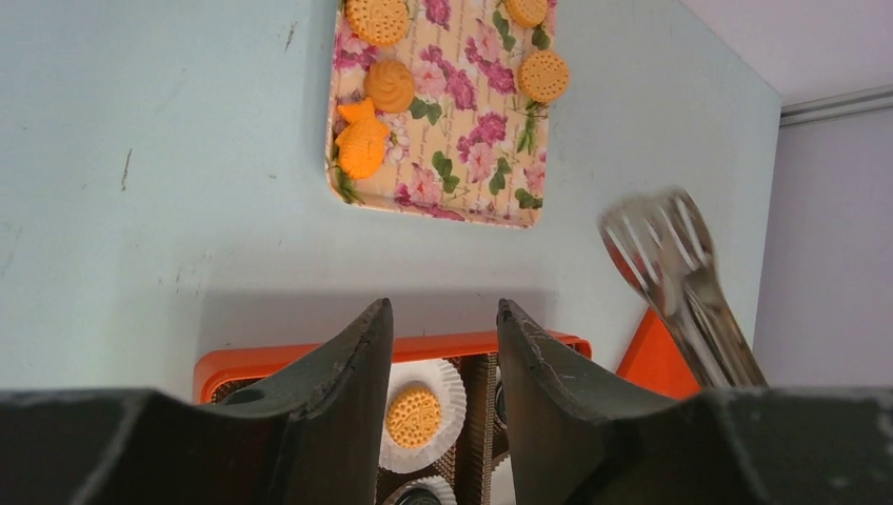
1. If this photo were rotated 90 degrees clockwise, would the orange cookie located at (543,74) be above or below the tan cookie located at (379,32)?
below
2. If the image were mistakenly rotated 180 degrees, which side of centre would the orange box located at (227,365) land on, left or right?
right
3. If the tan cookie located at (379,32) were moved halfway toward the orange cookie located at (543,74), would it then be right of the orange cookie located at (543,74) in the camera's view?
no
